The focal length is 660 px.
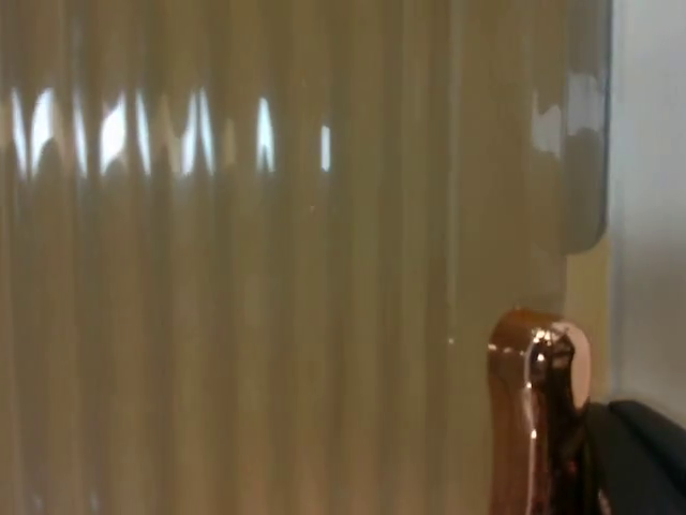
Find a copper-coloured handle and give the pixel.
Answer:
(533,413)

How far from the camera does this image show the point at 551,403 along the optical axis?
11.0cm

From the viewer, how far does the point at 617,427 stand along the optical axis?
0.106 m

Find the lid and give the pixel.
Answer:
(268, 300)

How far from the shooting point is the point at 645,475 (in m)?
0.093

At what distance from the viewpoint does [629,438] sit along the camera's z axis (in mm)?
103

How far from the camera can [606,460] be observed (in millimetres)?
95

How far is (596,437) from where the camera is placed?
0.335 feet

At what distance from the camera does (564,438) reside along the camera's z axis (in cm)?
10.7
